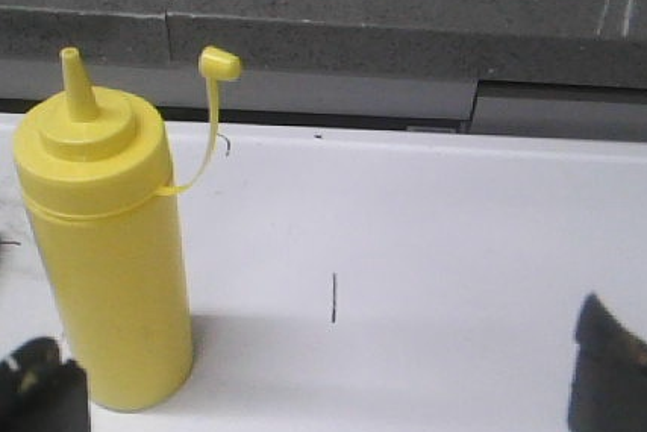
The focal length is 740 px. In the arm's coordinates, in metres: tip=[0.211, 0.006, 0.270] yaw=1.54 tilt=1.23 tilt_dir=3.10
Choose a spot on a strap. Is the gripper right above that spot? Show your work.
Strap: at (218, 64)
Spot straight below the gripper: below the picture
Gap right in the picture ≈ -0.033 m
Gap up in the picture ≈ 0.146 m
Picture right, in the arm's axes = (cos(yaw), sin(yaw)) = (cos(1.54), sin(1.54)) = (0.031, 1.000)
Picture up, in the arm's axes = (-sin(yaw), cos(yaw)) = (-1.000, 0.031)
Move = gap right × picture right + gap up × picture up = -0.033 × (0.031, 1.000) + 0.146 × (-1.000, 0.031) = (-0.147, -0.028) m
New position = tip + move = (0.211, 0.006) + (-0.147, -0.028) = (0.064, -0.022) m
Distance to move = √((-0.147)² + (-0.028)²) = 0.150 m
Lined up (within 0.02 m)? 0.150 ≥ 0.02, so no
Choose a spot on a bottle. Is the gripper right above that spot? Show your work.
Bottle: at (109, 237)
Spot straight below the gripper: below the picture
Gap right in the picture ≈ -0.085 m
Gap up in the picture ≈ 0.150 m
Picture right, in the arm's axes = (cos(yaw), sin(yaw)) = (cos(1.54), sin(1.54)) = (0.031, 1.000)
Picture up, in the arm's axes = (-sin(yaw), cos(yaw)) = (-1.000, 0.031)
Move = gap right × picture right + gap up × picture up = -0.085 × (0.031, 1.000) + 0.150 × (-1.000, 0.031) = (-0.153, -0.080) m
New position = tip + move = (0.211, 0.006) + (-0.153, -0.080) = (0.058, -0.074) m
Distance to move = √((-0.153)² + (-0.080)²) = 0.173 m
Lined up (within 0.02 m)? 0.173 ≥ 0.02, so no
